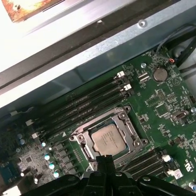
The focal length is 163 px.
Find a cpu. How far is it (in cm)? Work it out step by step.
Location: (107, 138)
Edge pixels: (94, 149), (120, 134)
Apparent span = sqrt((120 - 94)**2 + (149 - 134)**2) = 30 px
Physical span ~ 4.4 cm
Depth = focal length * physical span / apparent span = 163 * 4.4 / 30 = 23.9 cm
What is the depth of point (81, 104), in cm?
24.1
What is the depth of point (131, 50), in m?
0.194
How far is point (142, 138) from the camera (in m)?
0.243
